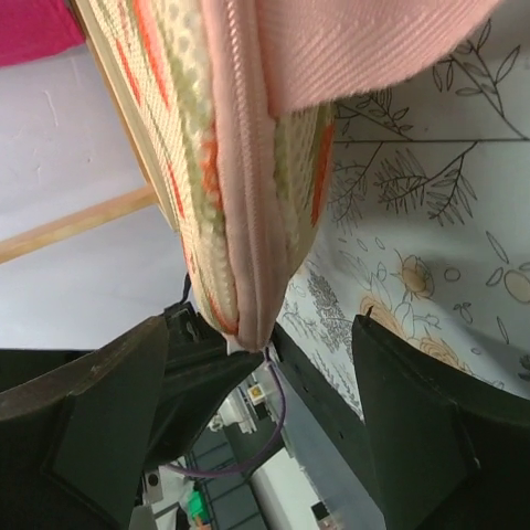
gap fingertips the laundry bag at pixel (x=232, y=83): 9 cm
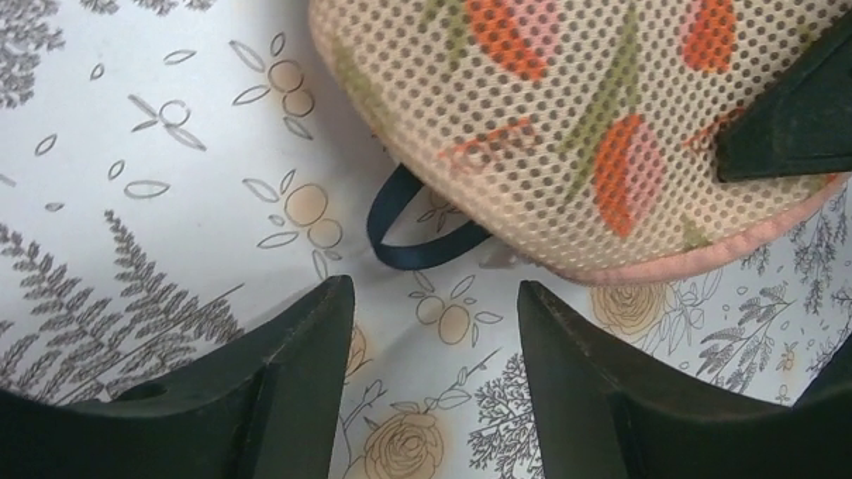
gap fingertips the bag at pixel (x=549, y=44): 7 cm
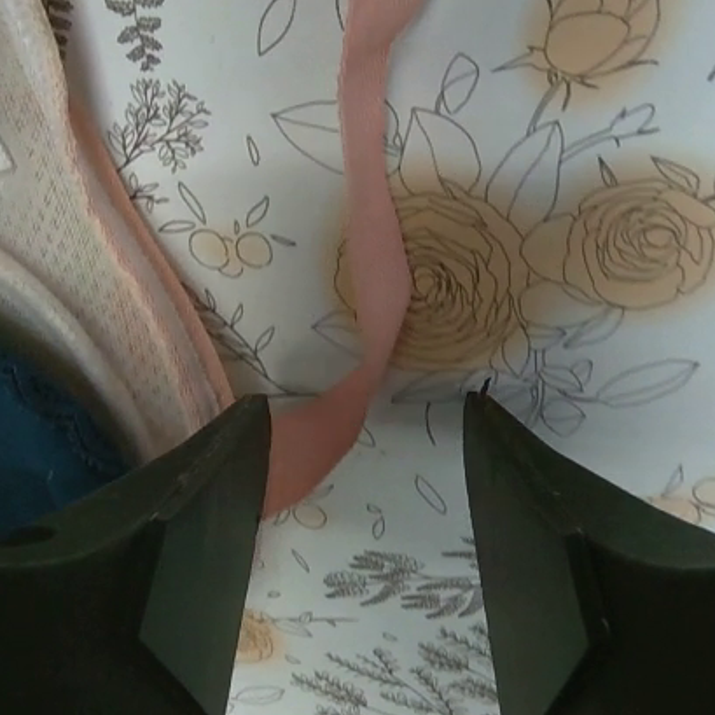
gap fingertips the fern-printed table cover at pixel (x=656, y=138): 8 cm
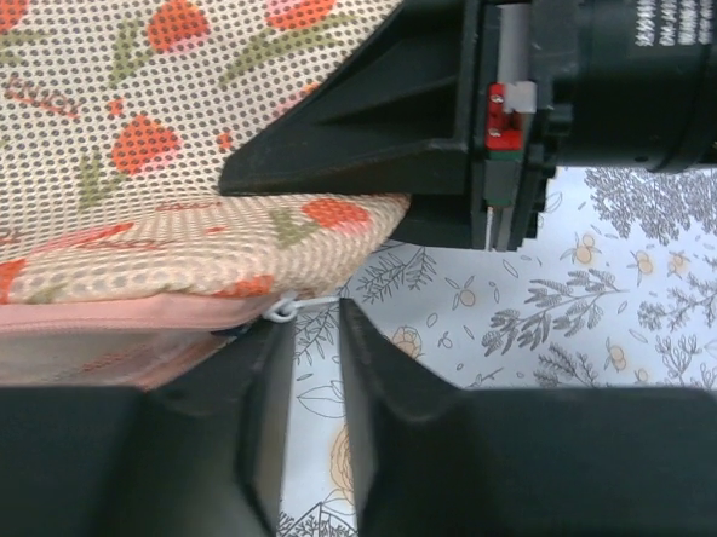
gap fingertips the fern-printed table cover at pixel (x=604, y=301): 22 cm
